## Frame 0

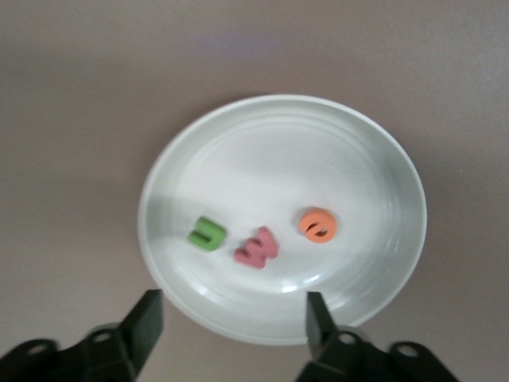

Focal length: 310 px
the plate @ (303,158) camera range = 0.215 m
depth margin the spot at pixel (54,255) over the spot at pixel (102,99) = 0.054 m
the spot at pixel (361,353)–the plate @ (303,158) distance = 0.136 m
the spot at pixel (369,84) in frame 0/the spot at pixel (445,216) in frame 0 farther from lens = the spot at pixel (445,216) in frame 0
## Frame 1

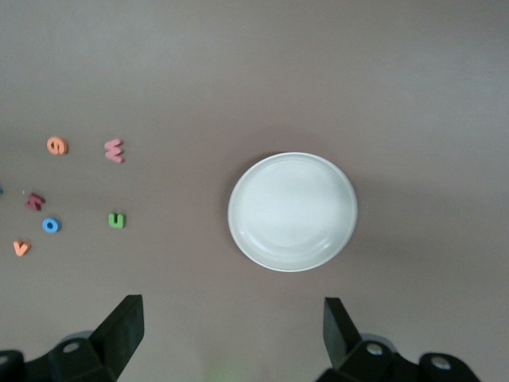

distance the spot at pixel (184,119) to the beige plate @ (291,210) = 0.219 m
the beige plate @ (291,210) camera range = 0.496 m
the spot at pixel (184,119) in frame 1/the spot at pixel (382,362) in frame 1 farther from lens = the spot at pixel (184,119) in frame 1
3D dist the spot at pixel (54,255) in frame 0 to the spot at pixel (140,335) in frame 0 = 0.190 m
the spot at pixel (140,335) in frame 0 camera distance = 0.125 m
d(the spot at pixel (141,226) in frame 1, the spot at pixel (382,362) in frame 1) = 0.476 m
